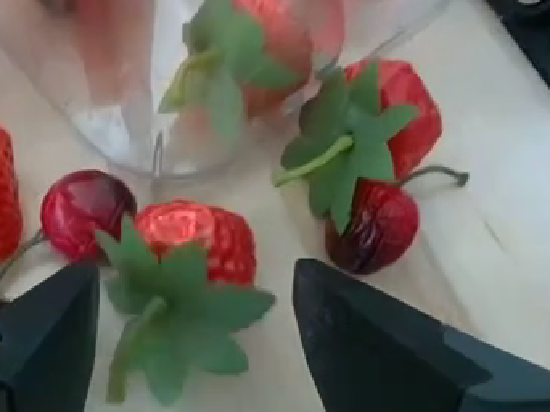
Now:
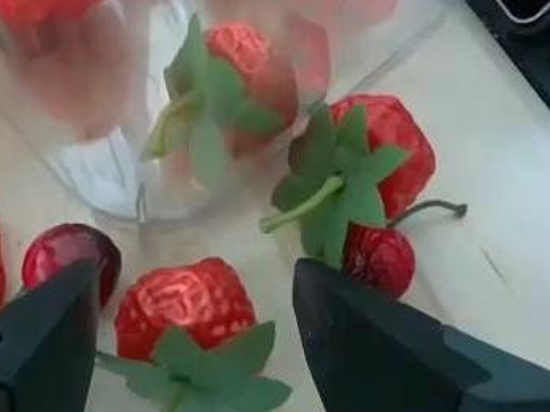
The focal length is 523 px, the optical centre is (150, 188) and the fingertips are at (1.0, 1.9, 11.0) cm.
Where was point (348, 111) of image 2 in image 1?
[360, 72]
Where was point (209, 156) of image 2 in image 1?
[225, 112]
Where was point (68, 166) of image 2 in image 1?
[85, 119]
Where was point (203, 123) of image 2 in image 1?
[221, 78]
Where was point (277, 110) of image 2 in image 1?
[293, 67]
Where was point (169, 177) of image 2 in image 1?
[185, 132]
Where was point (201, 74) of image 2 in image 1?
[222, 30]
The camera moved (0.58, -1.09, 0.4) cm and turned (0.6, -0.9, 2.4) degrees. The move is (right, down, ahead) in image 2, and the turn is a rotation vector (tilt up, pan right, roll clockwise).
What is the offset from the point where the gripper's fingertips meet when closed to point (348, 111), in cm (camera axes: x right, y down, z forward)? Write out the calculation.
In image 1: (360, 72)
Lens distortion: small
With the camera's turn undone = (360, 72) rotated by (-0.6, 0.9, -2.4) degrees = (364, 68)
Shift in y = 68 − 111 = -43 px
Pixels from centre = 68 − 188 = -120 px
Depth = (focal length × move down − pixels from centre × move ahead) / shift = (523 × (-1.09) − (-120) × 0.4) / (-43) = (-570.07 − (-48)) / (-43) = -522.07 / (-43) = 12.1 cm
Right of the camera = (x − centre x) × depth / focal length = (348 − 150) × 12.1 / 523 = 4.6 cm
Down from the camera = (y − centre y) × depth / focal length = (111 − 188) × 12.1 / 523 = -1.8 cm
Offset = (right, down, depth) − fingertips = (4.6, -1.8, 12.1) − (1.0, 1.9, 11.0) = (3.6, -3.7, 1.1) cm
Between the fingers? no
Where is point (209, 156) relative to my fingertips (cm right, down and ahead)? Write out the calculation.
In image 1: (225, 112)
Lens distortion: small
With the camera's turn undone = (225, 112) rotated by (-0.6, 0.9, -2.4) degrees = (230, 114)
Shift in y = 114 − 156 = -42 px
Pixels from centre = 114 − 188 = -74 px
Depth = (focal length × move down − pixels from centre × move ahead) / shift = (523 × (-1.09) − (-74) × 0.4) / (-42) = (-570.07 − (-29.6)) / (-42) = -540.47 / (-42) = 12.9 cm
Right of the camera = (x − centre x) × depth / focal length = (209 − 150) × 12.9 / 523 = 1.5 cm
Down from the camera = (y − centre y) × depth / focal length = (156 − 188) × 12.9 / 523 = -0.8 cm
Offset = (right, down, depth) − fingertips = (1.5, -0.8, 12.9) − (1.0, 1.9, 11.0) = (0.5, -2.7, 1.9) cm
Between the fingers? no
